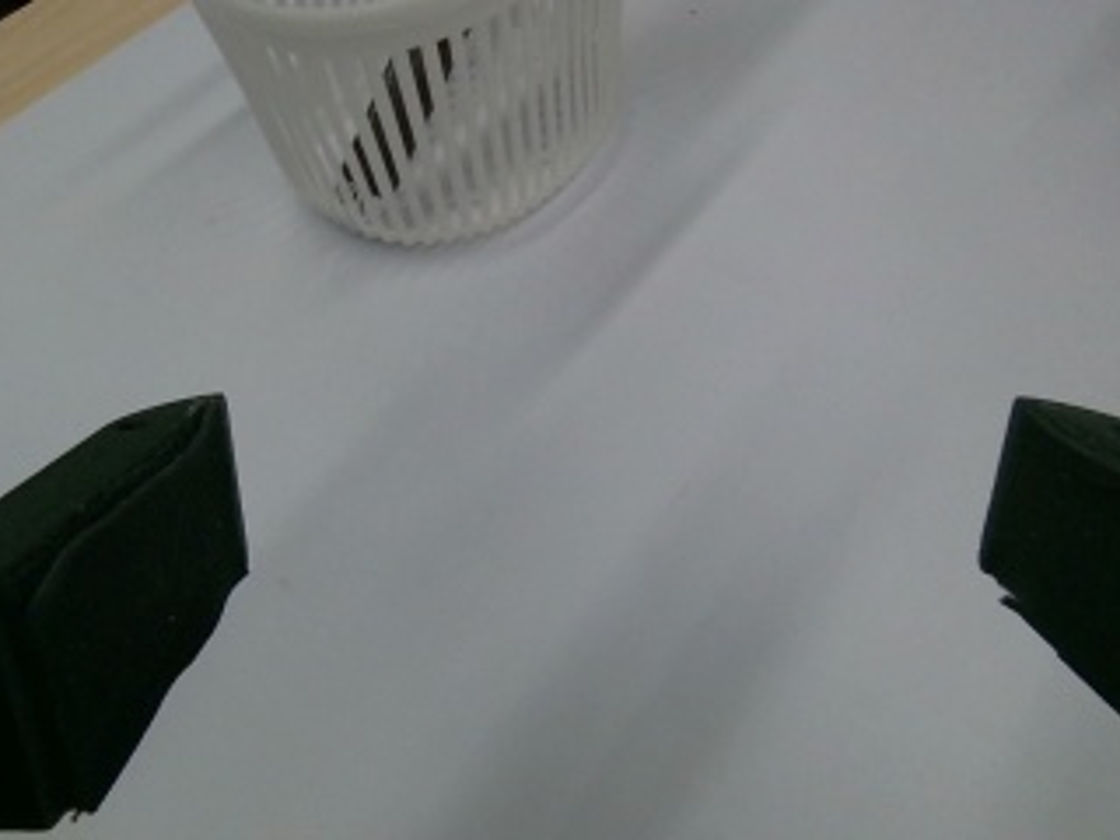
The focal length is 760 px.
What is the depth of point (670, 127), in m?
0.281
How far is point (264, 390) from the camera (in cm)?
23.2
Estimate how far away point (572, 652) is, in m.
0.192
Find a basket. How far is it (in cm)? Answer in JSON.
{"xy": [432, 103], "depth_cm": 20.1}
